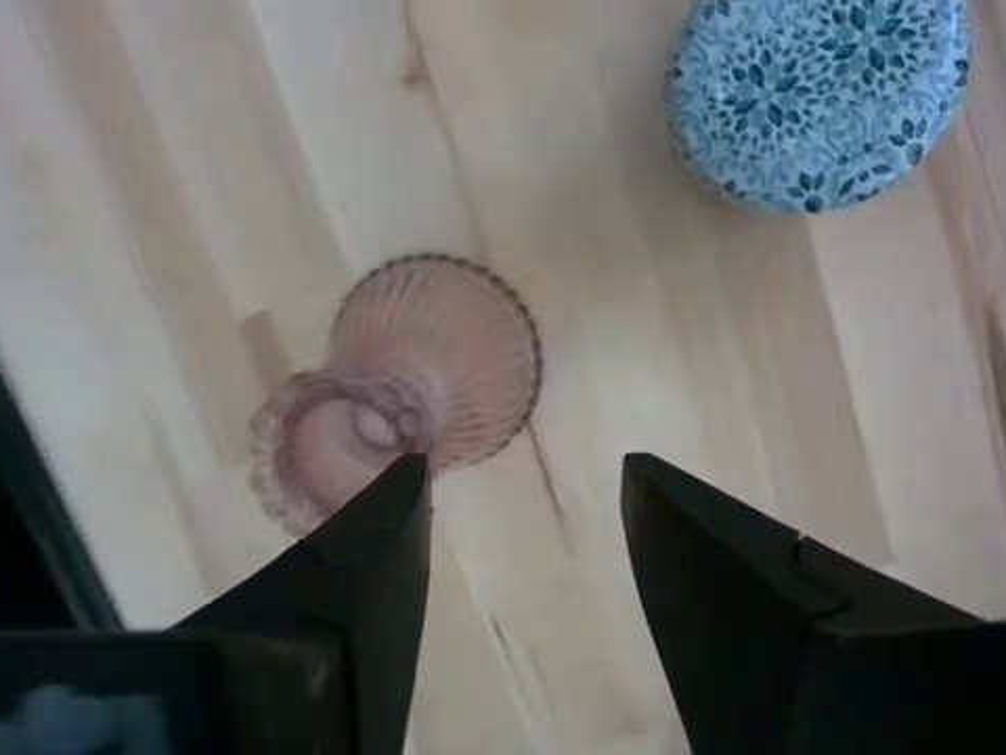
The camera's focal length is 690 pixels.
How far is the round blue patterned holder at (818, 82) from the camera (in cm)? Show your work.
True size: about 6.0 cm
Opposite edges: (671, 105), (958, 105)
Apparent size = 958 - 671 = 287 px
Depth = focal length * true size / apparent size = 690 * 6.0 / 287 = 14.4 cm
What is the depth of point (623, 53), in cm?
18.9
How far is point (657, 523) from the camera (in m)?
0.091
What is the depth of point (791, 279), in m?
0.195
